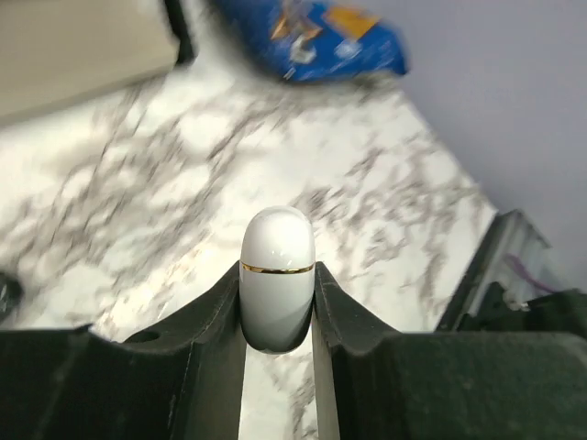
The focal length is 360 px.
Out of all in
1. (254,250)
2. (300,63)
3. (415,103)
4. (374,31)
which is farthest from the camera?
(415,103)

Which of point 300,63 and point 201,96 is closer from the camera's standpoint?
point 201,96

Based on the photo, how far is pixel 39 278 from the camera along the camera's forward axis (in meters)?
0.24

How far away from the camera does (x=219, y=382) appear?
8.1 cm

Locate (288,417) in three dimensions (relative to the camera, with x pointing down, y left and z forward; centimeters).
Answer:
(15.8, 0.6, 29.1)

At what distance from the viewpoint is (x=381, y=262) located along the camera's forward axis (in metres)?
0.42

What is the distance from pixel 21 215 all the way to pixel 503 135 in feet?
2.15

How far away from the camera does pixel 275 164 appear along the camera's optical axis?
400mm

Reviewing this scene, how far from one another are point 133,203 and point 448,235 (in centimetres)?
41.9

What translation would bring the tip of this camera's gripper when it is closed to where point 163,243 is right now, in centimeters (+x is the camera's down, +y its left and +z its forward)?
(-0.3, 10.4, 14.9)

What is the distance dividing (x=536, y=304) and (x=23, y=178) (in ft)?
1.62

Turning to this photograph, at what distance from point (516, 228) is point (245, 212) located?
20.35 inches

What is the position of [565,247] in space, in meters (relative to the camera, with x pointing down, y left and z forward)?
(0.040, -0.473, 0.624)

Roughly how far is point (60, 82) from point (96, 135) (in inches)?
1.84

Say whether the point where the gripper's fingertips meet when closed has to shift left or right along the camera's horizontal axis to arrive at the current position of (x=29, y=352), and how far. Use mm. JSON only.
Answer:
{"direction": "left", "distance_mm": 19}

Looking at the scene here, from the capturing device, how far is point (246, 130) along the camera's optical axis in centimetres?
39.9

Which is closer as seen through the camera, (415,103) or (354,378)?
(354,378)

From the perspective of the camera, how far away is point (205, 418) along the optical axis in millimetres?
70

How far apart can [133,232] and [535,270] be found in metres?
0.62

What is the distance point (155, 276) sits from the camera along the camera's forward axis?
0.28m

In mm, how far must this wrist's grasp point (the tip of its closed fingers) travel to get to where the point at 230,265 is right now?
181

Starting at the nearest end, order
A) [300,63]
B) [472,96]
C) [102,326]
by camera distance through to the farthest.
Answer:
[102,326]
[300,63]
[472,96]

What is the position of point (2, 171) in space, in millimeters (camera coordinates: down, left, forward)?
(-38, 214, 259)

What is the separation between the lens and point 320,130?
46.6cm

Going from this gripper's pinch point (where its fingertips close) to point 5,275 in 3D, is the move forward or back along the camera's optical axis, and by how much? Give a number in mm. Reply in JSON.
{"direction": "forward", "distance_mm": 69}

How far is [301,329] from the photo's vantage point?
0.11 m

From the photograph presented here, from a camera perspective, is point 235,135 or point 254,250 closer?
point 254,250
